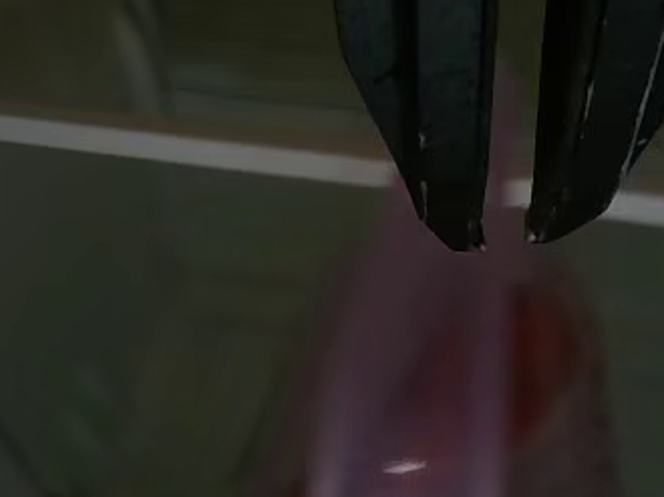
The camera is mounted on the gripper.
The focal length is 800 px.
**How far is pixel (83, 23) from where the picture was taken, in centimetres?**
Roughly 39 cm.

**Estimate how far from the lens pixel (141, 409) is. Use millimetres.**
Roughly 465 mm from the viewpoint.

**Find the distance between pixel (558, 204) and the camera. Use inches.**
I'd estimate 4 in.

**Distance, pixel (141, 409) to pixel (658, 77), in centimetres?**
Roughly 43 cm.

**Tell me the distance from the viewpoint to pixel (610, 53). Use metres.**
0.07 m, roughly.

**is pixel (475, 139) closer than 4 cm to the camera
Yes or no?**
No.

